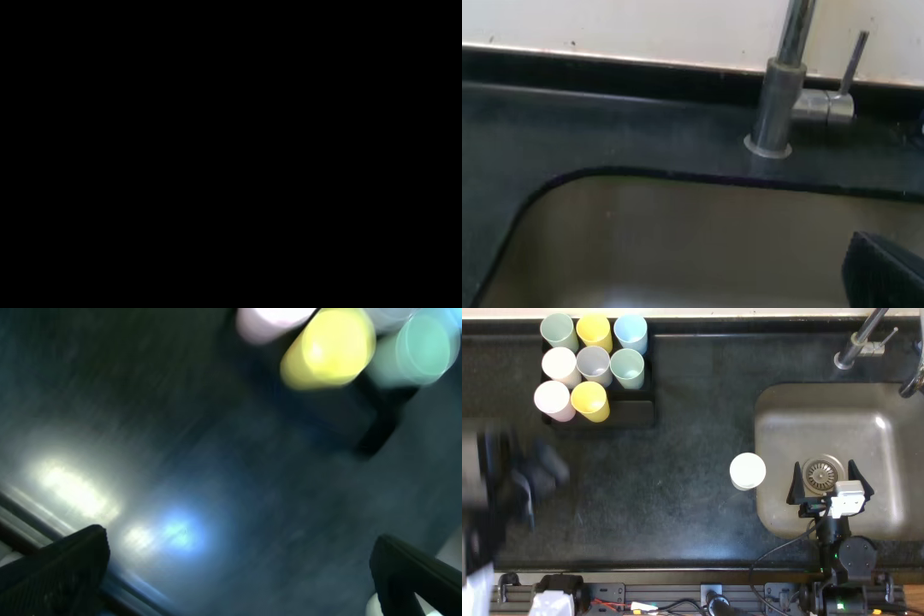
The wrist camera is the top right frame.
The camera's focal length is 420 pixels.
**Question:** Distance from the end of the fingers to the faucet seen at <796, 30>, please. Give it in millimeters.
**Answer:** The gap from the gripper tips to the faucet seen at <796, 30> is around 297 millimeters.

